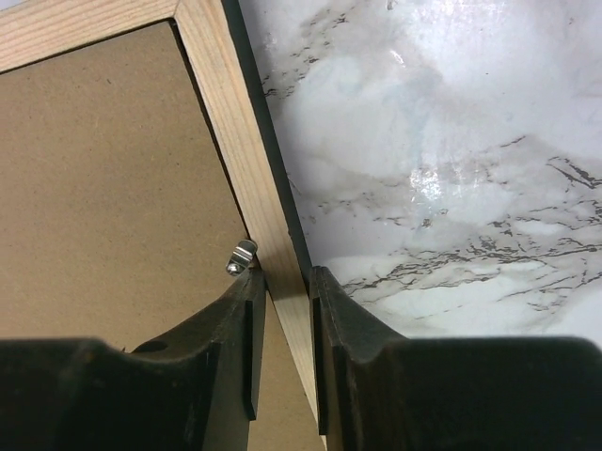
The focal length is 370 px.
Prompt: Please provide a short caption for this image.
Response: Black gripper at the edge of a wooden frame

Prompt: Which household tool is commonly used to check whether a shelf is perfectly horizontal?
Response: A spirit level

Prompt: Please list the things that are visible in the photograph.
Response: A brown panel with a pale wooden frame, a small shiny metal piece, a pair of black gripper fingers and a marbled surface are visible.

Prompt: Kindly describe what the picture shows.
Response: The picture shows two black gripper fingers positioned at the edge of a wood-framed brown panel, beside a small metal piece, on a white marbled surface with grey veins.

Prompt: Which one is less deep in the scene, point (136, 34) or the small metal clip at (243, 256)?
Response: Point (136, 34).

